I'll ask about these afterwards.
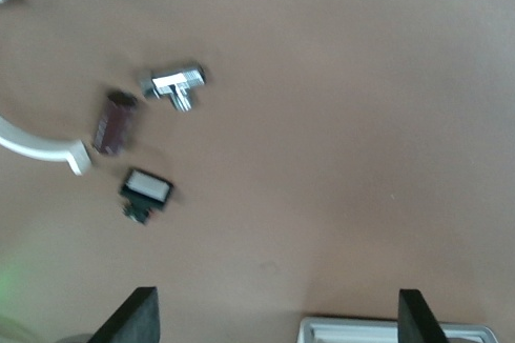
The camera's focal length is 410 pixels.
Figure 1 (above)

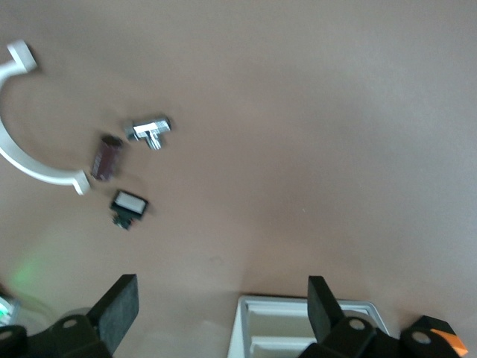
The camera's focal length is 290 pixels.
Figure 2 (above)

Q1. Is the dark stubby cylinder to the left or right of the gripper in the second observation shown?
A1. Left

